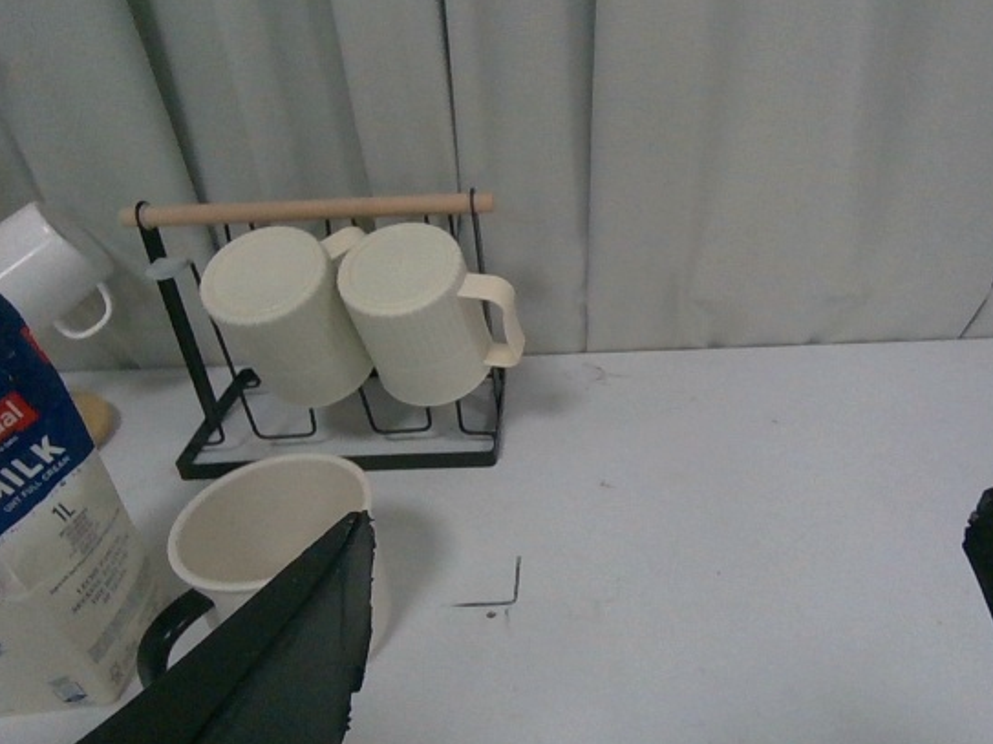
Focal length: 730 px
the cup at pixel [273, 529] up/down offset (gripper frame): down 20.9 centimetres
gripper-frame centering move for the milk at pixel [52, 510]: left 23.8 centimetres / down 14.5 centimetres
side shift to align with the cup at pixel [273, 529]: left 17.6 centimetres
